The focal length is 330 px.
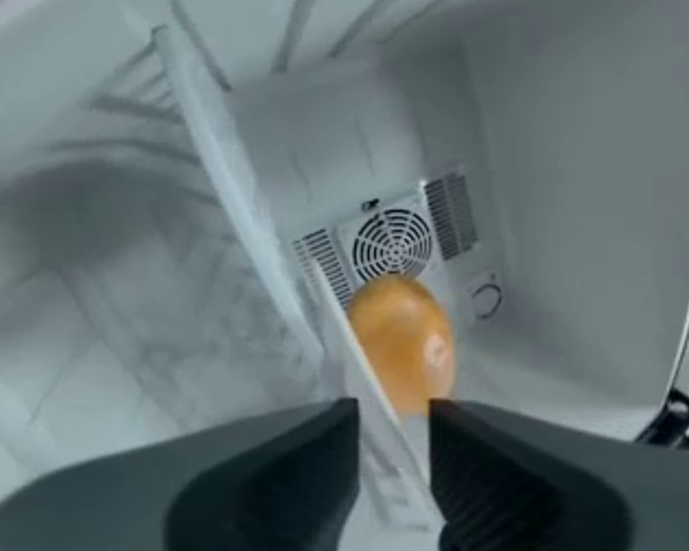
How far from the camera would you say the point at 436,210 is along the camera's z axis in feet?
1.02

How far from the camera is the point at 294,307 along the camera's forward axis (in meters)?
0.12

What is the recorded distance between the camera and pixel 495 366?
35.2cm

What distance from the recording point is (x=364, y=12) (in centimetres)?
12.7

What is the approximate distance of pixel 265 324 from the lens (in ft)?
1.05

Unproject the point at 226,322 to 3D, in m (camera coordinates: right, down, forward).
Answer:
(-0.110, 0.044, 0.309)

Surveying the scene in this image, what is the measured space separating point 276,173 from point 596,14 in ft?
0.85

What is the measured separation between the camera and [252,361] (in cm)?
33.2

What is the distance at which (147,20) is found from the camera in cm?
7.3

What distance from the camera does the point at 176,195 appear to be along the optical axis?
255 mm

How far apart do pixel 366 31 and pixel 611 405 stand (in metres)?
0.38

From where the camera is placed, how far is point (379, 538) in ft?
0.83

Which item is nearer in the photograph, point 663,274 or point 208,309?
point 663,274

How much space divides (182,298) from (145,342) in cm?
5.6

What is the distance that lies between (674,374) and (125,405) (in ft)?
1.49

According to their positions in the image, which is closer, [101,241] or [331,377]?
[331,377]

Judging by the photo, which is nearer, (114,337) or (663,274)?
(663,274)

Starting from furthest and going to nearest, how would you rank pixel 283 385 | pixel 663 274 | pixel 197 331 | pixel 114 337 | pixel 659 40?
pixel 283 385 > pixel 197 331 > pixel 114 337 > pixel 663 274 > pixel 659 40

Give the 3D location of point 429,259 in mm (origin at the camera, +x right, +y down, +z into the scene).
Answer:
(87, -16, 331)

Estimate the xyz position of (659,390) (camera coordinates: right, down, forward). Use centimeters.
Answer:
(27.6, 11.4, 21.1)

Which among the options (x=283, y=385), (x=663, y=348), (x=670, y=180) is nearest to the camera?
(x=670, y=180)

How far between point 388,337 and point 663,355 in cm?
23.9

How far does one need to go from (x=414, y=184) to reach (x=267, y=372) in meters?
0.24
